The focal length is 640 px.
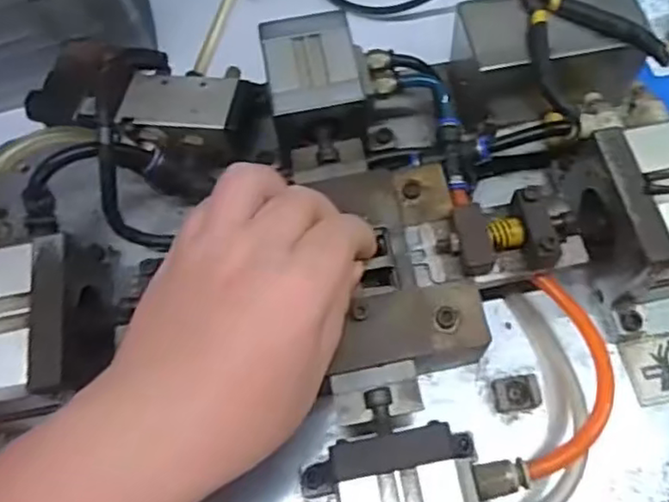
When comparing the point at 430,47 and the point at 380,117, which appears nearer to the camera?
the point at 380,117

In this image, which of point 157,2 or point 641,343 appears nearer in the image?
point 641,343

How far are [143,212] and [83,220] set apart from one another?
0.04 meters

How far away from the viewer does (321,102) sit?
0.34m

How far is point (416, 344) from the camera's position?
0.32 m

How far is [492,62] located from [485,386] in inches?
7.04

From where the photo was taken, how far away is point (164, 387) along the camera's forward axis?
0.23 meters

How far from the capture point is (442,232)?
33.4cm

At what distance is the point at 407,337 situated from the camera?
31.6 centimetres

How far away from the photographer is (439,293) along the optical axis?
12.68 inches

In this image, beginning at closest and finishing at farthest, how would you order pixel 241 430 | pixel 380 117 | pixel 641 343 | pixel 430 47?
pixel 241 430
pixel 641 343
pixel 380 117
pixel 430 47

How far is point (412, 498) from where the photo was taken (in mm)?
271

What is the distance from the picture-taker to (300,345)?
0.25 m

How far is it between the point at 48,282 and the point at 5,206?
8.9cm

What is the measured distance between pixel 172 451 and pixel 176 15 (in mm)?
391

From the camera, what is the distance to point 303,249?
0.871 ft

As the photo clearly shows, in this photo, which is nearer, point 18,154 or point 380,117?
point 18,154

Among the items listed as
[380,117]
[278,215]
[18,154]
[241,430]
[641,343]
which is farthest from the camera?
[380,117]

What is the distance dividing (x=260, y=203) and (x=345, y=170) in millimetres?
81

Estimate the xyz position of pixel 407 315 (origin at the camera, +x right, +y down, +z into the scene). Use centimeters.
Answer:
(3.6, 3.0, 31.8)

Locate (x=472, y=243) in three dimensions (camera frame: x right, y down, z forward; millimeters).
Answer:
(69, -5, 319)

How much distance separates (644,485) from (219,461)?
0.706 ft

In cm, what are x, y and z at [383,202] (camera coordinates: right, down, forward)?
(2.6, -2.7, 33.5)
